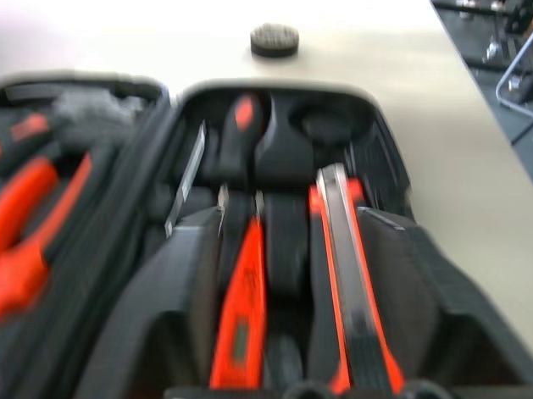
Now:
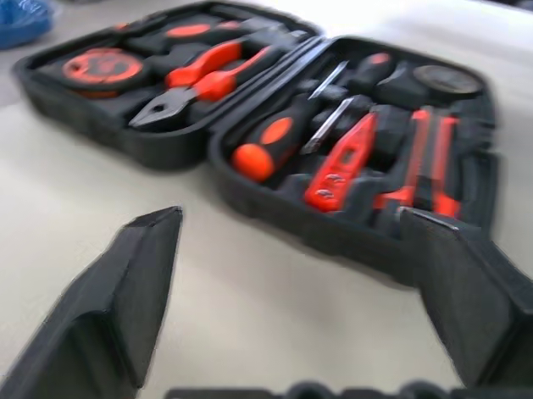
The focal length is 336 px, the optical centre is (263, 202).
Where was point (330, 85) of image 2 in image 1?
[192, 186]
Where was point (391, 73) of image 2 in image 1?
[264, 129]
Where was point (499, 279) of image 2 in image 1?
on the gripper
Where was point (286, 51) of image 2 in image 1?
[121, 143]
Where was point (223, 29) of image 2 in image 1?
[23, 138]
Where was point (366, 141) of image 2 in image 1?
[259, 294]
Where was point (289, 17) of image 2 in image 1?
[115, 80]
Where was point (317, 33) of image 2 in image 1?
[158, 92]
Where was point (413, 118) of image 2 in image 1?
[309, 206]
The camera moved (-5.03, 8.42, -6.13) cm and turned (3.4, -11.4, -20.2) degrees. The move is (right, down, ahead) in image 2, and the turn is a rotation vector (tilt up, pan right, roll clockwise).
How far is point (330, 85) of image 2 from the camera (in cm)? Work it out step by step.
Match in image 1: (192, 186)
Lens distortion: small
Without the rotation = (192, 186) rotated by (-3.4, 11.4, 20.2) degrees = (265, 194)
Shift in y = 194 - 85 = 109 px
Pixels from centre = 194 - 202 = -8 px
Depth = (focal length * move down - pixels from centre * move ahead) / shift = (336 * 8.42 - (-8) * (-6.13)) / 109 = (2829.12 - 49.04) / 109 = 2780.08 / 109 = 25.5 cm
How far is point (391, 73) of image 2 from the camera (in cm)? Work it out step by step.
Match in image 1: (264, 129)
Lens distortion: small
Without the rotation = (264, 129) rotated by (-3.4, 11.4, 20.2) degrees = (352, 164)
Shift in y = 164 - 73 = 91 px
Pixels from centre = 164 - 202 = -38 px
Depth = (focal length * move down - pixels from centre * move ahead) / shift = (336 * 8.42 - (-38) * (-6.13)) / 91 = (2829.12 - 232.94) / 91 = 2596.18 / 91 = 28.5 cm
